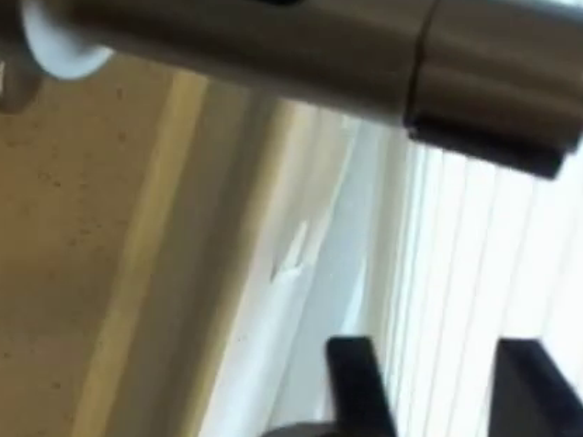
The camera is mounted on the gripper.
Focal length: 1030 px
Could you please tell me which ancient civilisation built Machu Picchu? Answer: The Inca civilisation.
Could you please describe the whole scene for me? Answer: A dark, tube-like bar crosses the top of the view at a slant, with pale, slanted strips or panels behind it. On the left is a brown speckled surface, and on the right is a bright white area with thin vertical lines. Two dark, blurry prongs, probably parts of the gripper, poke up from the bottom edge.
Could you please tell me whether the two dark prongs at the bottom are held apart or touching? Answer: They are held apart.
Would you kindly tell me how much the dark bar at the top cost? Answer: I'm sorry, but the photo can't show what the bar cost.
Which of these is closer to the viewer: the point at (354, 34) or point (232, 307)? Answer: the point at (354, 34)
